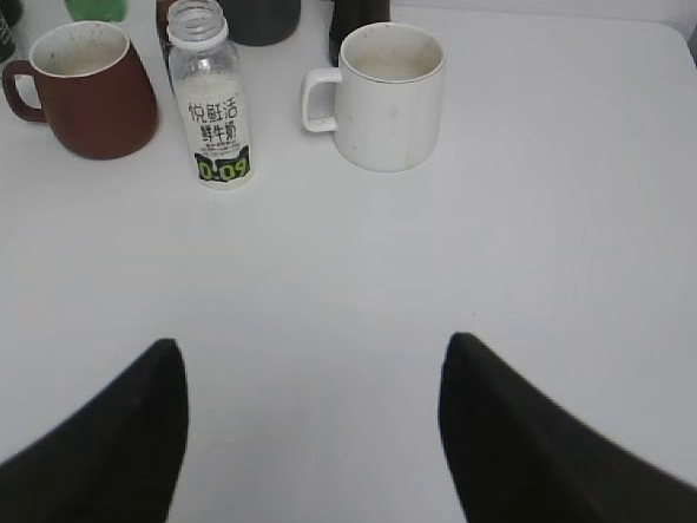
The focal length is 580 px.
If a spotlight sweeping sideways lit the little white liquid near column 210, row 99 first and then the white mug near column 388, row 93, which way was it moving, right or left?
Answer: Right.
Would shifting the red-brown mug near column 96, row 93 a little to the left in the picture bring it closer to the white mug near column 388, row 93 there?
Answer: No.
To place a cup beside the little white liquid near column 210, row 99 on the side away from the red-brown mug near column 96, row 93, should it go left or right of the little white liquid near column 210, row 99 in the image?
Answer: Right.
